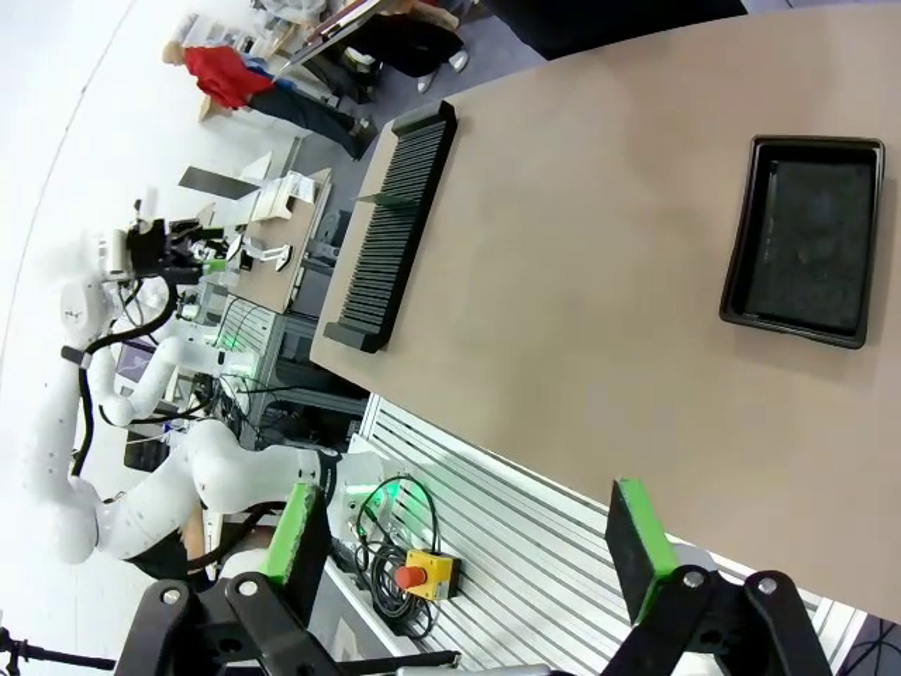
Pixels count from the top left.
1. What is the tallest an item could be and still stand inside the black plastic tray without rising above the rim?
18 mm
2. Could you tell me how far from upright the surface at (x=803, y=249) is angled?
89°
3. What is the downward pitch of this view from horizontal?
37°
